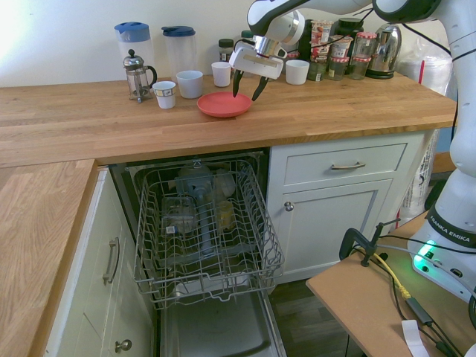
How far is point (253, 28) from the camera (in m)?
0.822
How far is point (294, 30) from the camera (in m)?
0.845
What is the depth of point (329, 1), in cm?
67.7
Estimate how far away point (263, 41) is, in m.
0.936
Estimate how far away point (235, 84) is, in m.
1.031
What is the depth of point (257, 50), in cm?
95.4
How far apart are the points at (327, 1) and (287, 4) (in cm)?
10.0
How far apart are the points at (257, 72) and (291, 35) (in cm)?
19.1
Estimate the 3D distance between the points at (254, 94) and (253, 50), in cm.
17.2
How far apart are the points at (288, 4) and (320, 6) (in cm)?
8.1
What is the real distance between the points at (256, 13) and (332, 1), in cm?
21.1
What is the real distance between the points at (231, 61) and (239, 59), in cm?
2.8
